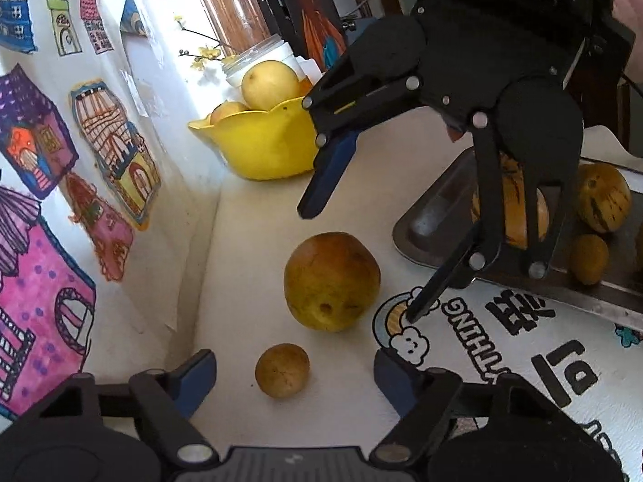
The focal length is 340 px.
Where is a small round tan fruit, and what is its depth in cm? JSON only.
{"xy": [282, 370], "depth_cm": 15.7}
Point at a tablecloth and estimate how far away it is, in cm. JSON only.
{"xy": [245, 230], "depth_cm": 32.2}
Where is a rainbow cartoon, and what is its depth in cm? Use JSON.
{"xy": [410, 346], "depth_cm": 16.6}
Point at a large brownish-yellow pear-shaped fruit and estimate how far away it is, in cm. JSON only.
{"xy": [331, 281], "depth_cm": 15.9}
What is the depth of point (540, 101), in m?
0.101
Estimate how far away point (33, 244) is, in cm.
10.2
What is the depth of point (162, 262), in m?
0.202
